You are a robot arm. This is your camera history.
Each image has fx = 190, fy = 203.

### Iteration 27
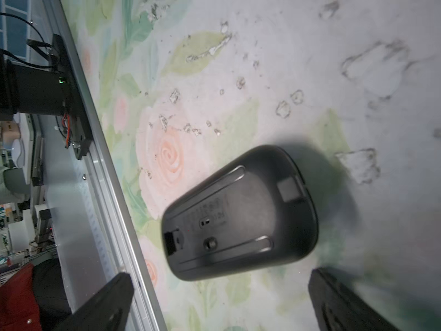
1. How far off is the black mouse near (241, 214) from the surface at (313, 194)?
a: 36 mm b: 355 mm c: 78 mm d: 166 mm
a
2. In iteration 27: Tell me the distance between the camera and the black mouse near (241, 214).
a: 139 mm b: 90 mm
b
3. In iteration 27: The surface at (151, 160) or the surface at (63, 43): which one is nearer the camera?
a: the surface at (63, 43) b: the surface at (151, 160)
b

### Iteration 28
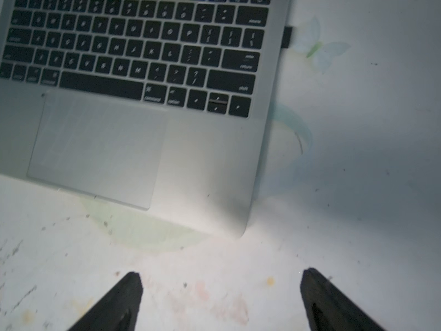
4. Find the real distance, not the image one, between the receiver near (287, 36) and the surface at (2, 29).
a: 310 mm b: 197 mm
a

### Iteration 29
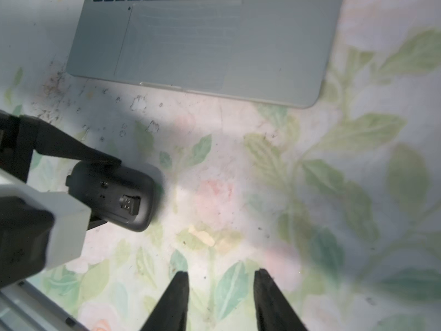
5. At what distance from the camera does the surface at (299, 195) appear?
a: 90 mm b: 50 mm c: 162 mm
c
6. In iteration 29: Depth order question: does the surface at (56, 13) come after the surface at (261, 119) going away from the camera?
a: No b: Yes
b
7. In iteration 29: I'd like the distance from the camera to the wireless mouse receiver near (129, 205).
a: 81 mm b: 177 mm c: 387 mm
b

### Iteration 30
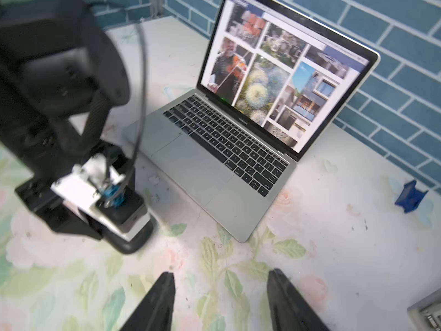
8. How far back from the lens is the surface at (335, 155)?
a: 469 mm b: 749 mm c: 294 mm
a
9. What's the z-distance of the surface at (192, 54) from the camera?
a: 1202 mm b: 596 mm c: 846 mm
b
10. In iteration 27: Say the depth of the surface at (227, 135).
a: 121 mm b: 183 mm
a
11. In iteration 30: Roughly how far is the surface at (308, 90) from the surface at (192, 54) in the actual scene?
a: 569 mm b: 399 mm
b
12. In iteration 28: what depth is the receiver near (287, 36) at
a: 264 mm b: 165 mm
b
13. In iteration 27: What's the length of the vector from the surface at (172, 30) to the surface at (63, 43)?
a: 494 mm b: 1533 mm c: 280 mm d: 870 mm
c
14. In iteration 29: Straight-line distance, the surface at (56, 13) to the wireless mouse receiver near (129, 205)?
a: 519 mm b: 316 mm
b
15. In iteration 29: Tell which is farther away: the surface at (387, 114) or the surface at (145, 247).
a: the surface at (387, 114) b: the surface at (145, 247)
b
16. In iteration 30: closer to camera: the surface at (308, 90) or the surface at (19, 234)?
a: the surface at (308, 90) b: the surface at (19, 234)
b
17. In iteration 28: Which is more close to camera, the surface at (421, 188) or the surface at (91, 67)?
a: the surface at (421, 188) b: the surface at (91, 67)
a
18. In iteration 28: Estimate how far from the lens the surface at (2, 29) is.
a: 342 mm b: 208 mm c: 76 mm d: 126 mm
b
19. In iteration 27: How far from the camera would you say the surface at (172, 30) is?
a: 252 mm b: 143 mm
b
